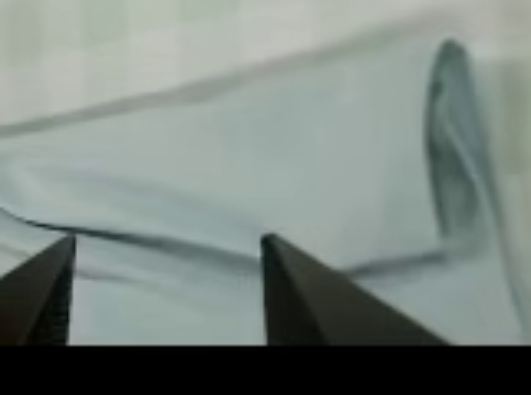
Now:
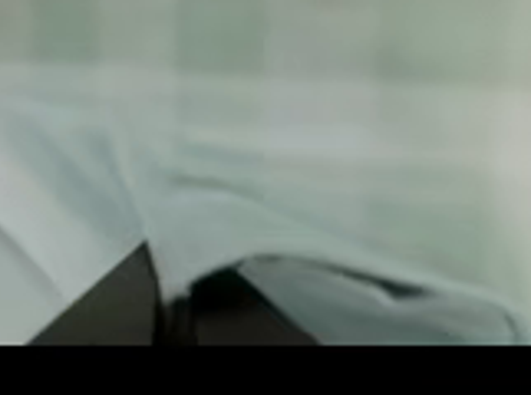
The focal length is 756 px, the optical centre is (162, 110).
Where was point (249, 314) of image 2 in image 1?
on the gripper
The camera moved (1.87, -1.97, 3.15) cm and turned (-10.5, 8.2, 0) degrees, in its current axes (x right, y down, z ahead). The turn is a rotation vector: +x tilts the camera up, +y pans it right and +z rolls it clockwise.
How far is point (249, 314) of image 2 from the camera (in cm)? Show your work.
In image 1: it moves with the camera, so can't triangulate
Estimated depth: about 14.2 cm
